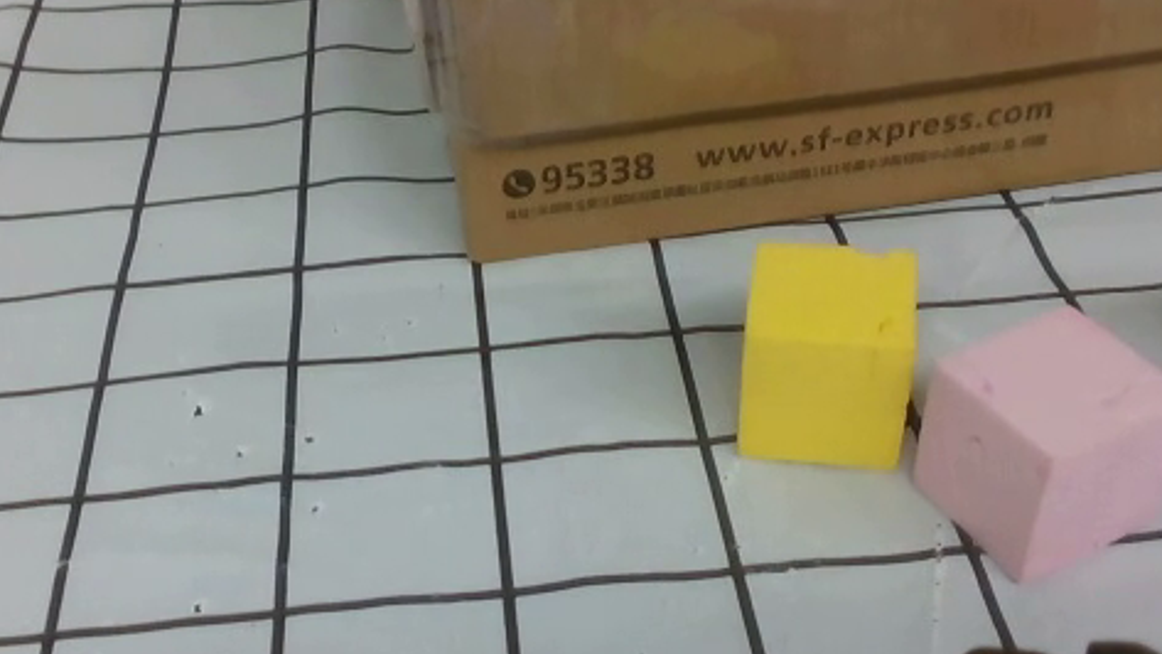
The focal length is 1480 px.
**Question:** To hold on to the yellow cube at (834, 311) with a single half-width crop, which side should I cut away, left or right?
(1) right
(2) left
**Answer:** 2

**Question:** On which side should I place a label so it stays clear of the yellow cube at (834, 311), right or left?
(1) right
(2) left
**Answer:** 2

